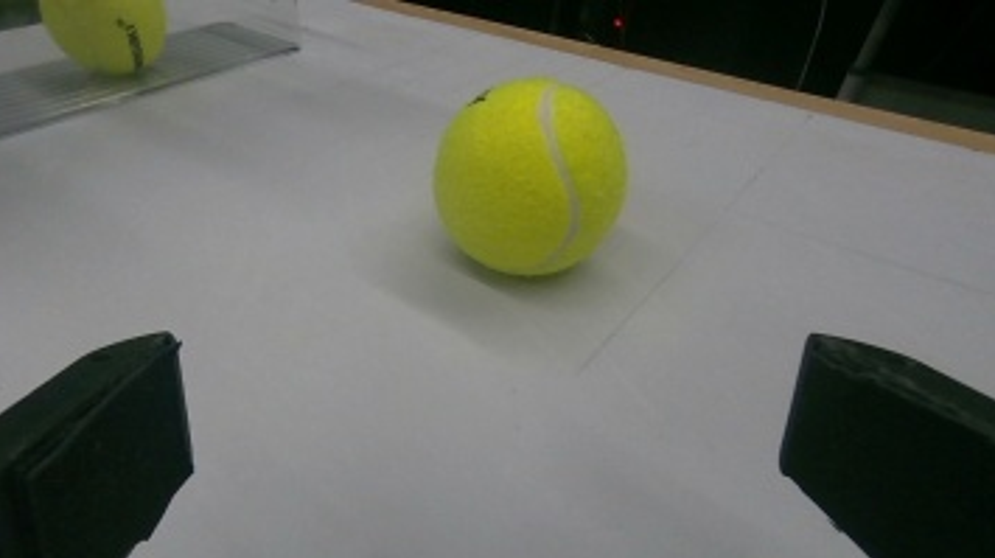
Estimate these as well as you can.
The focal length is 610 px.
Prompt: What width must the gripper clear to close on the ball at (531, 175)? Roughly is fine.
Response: 6 centimeters.

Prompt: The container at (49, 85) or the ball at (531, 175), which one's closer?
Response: The ball.

